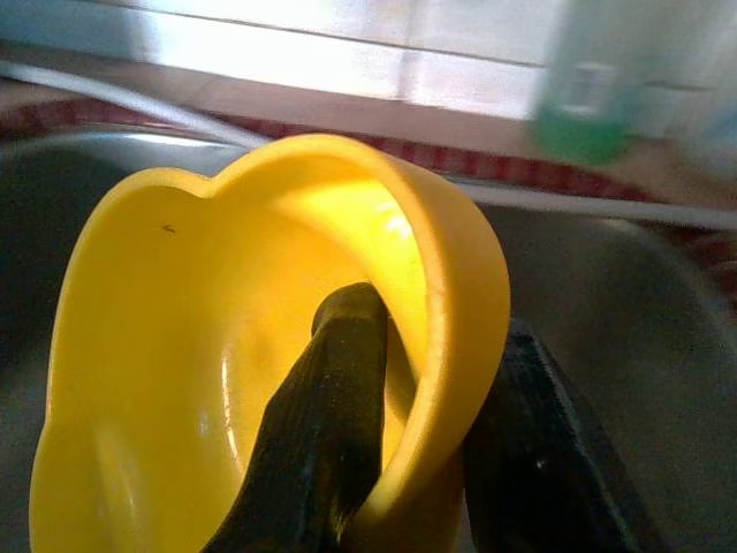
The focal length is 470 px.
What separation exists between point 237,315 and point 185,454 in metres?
0.05

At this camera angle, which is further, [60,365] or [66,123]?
[66,123]

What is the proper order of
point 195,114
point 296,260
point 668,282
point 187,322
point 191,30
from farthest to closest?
point 191,30, point 195,114, point 668,282, point 187,322, point 296,260

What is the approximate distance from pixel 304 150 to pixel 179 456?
0.12 m

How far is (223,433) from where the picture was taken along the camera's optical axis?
14.3cm

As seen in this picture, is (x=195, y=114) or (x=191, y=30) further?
(x=191, y=30)

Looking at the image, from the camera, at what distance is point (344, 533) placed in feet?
0.19

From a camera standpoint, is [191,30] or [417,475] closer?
[417,475]

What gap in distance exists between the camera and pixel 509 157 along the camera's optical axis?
288mm

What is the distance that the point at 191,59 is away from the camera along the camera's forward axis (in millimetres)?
338

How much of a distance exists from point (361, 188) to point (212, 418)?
10.3cm

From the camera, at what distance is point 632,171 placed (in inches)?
11.34

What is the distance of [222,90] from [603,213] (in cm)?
26.0

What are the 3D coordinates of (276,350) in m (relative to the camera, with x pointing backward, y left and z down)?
(-0.137, 0.027, 0.025)

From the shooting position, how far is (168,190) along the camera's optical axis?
0.09m

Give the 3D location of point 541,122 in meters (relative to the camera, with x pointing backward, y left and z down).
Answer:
(-0.290, -0.110, -0.091)

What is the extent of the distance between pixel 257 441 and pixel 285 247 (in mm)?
60

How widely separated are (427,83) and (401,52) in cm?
2.8

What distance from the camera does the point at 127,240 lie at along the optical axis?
114 millimetres

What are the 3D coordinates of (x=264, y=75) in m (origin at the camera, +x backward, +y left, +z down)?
(-0.339, 0.077, -0.141)

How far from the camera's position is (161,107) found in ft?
0.92

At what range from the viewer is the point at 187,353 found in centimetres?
14.1

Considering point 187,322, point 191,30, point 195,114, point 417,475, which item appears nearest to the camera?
point 417,475
